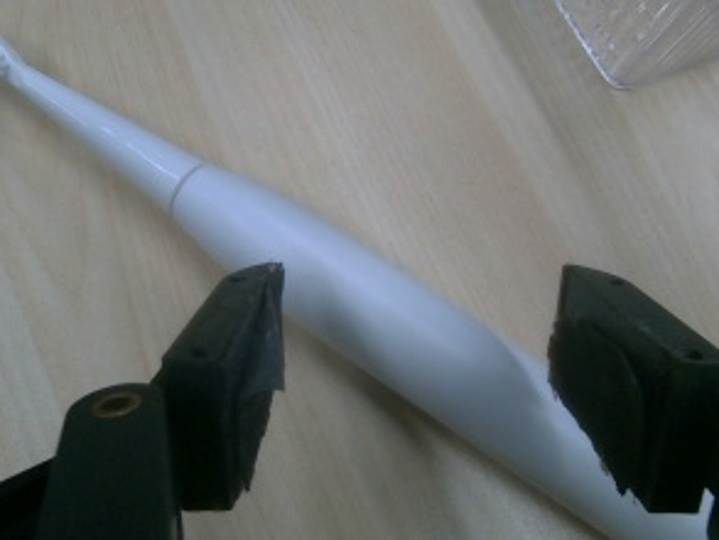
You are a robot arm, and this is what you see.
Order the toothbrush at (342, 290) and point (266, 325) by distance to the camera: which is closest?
Point (266, 325)
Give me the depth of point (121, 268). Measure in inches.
5.4 inches
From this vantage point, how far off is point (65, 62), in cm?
15.3 centimetres
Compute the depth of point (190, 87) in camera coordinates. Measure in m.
0.156 metres
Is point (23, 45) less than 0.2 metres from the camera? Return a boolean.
True
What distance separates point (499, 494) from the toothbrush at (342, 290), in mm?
65 millimetres
